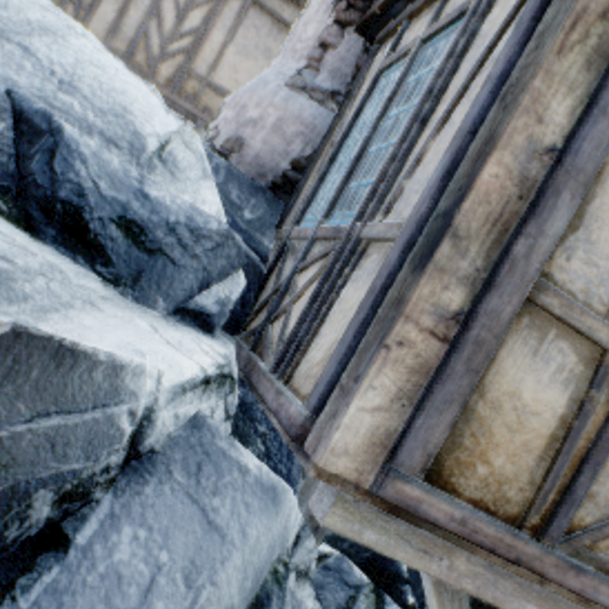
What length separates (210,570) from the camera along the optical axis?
3.74 metres

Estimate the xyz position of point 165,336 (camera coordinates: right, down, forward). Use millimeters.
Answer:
(-752, 203, 3991)

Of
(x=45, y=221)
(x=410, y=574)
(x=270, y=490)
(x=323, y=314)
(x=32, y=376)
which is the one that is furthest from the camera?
(x=410, y=574)

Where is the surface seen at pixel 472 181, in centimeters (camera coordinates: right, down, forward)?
(66, -46, 279)

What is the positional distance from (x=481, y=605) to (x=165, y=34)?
12.8 metres

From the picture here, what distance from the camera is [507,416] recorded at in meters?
2.85

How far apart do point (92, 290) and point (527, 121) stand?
2188 mm

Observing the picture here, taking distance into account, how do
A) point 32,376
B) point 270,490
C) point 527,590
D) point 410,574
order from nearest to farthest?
point 32,376, point 527,590, point 270,490, point 410,574

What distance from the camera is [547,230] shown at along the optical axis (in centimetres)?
278

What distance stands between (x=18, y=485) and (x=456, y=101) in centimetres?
261

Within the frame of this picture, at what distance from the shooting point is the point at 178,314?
4.53 metres

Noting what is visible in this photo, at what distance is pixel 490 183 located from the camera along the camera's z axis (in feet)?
9.11

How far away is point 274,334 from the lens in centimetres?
450

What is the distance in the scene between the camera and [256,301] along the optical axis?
561 cm

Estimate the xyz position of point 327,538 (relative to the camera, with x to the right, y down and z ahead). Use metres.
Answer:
(0.29, 2.77, 8.04)

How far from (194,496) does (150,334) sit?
0.91 metres

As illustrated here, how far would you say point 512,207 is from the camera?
9.21 ft

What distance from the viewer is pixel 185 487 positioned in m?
3.83

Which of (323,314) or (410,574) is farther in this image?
(410,574)

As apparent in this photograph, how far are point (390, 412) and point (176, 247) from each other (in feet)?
7.28

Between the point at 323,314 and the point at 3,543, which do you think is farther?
the point at 323,314

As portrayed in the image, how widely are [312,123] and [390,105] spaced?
1820mm

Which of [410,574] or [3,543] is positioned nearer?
[3,543]
